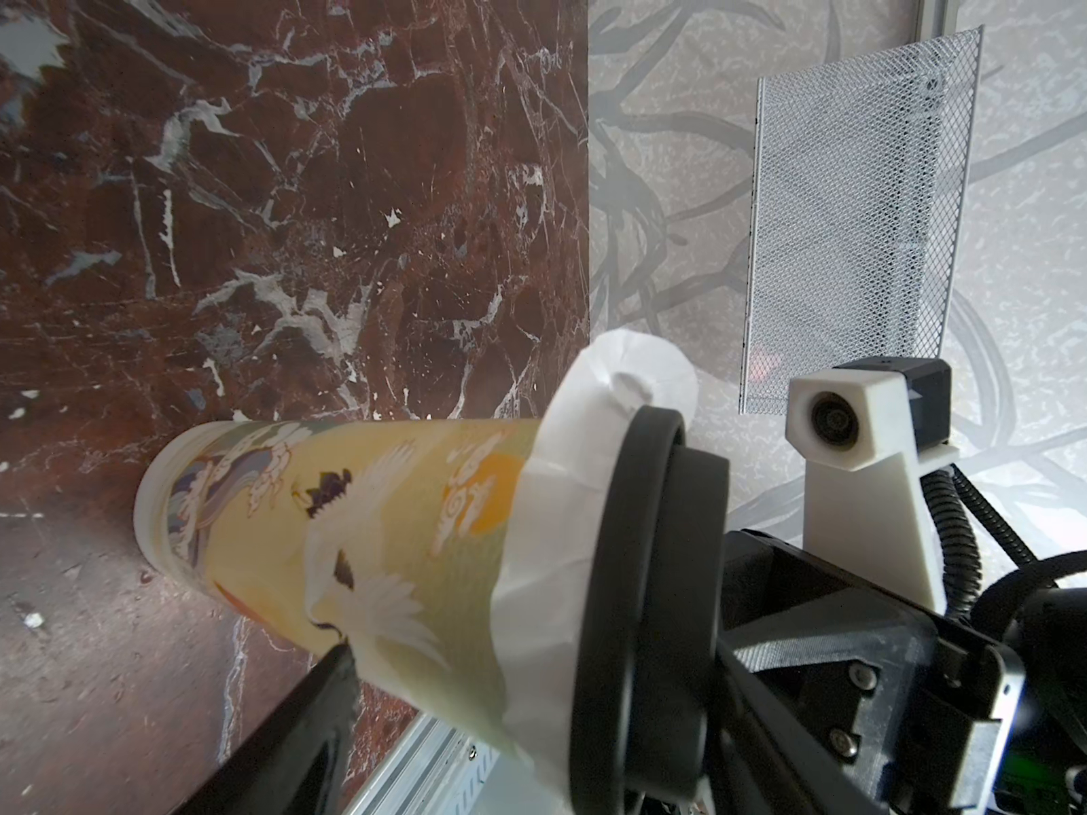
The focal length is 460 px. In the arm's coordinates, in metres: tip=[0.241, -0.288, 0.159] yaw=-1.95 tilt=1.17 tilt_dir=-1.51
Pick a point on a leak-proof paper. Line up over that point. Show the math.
Leak-proof paper: at (544, 564)
Going straight down, the gripper lands at: (216, 577)
Offset right in the image ≈ -0.010 m, after correcting for the viewing angle (in raw pixels, the point is right of the landing spot)
Offset up in the image ≈ 0.026 m
Image right, in the arm's axes = (cos(yaw), sin(yaw)) = (cos(-1.95), sin(-1.95)) = (-0.370, -0.929)
Image up, in the arm's axes = (-sin(yaw), cos(yaw)) = (0.929, -0.370)
Move = offset right × image right + offset up × image up = -0.010 × (-0.370, -0.929) + 0.026 × (0.929, -0.370) = (0.028, 0.000) m
New position = tip + move = (0.241, -0.288) + (0.028, 0.000) = (0.269, -0.288) m
Length of the move = √(0.028² + 0.000²) = 0.028 m
Lined up to begin with (within 0.02 m)? 0.028 ≥ 0.02, so no
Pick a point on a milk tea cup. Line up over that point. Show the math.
Milk tea cup: at (402, 536)
Going straight down, the gripper lands at: (216, 577)
Offset right in the image ≈ -0.006 m, after correcting for the viewing angle (in raw pixels, the point is right of the landing spot)
Offset up in the image ≈ 0.024 m
Image right, in the arm's axes = (cos(yaw), sin(yaw)) = (cos(-1.95), sin(-1.95)) = (-0.370, -0.929)
Image up, in the arm's axes = (-sin(yaw), cos(yaw)) = (0.929, -0.370)
Move = offset right × image right + offset up × image up = -0.006 × (-0.370, -0.929) + 0.024 × (0.929, -0.370) = (0.025, -0.003) m
New position = tip + move = (0.241, -0.288) + (0.025, -0.003) = (0.266, -0.291) m
Length of the move = √(0.025² + (-0.003)²) = 0.025 m
Lined up to begin with (within 0.02 m)? 0.025 ≥ 0.02, so no
